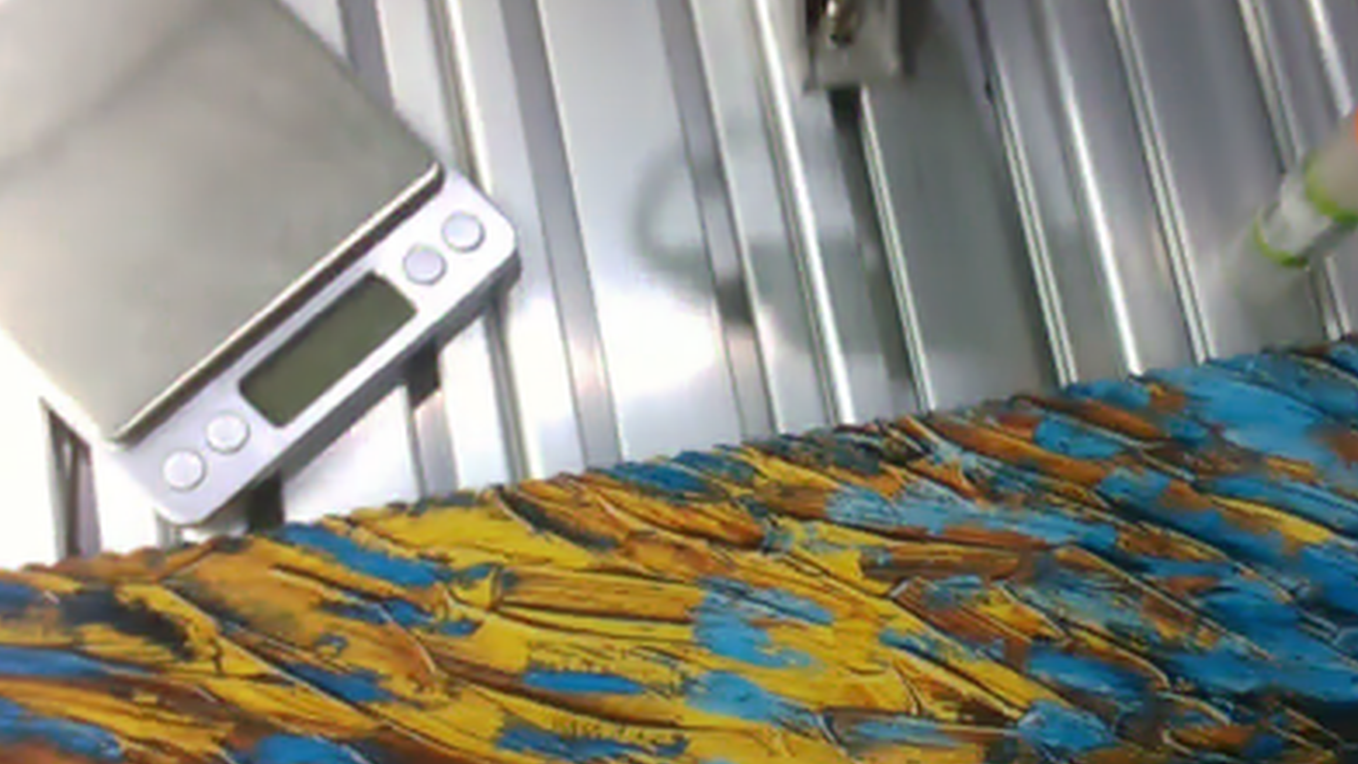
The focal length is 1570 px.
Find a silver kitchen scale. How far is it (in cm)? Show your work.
Position in the image: (206, 230)
Edges: (22, 347), (324, 45)
Apparent size = sqrt((324 - 22)^2 + (347 - 45)^2) = 427 px
Real size: about 9.7 cm
Distance from the camera = focal length * real size / apparent size = 1570 * 9.7 / 427 = 35.7 cm
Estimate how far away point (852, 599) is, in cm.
38.5
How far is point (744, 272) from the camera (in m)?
0.401
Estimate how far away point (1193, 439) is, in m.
0.411
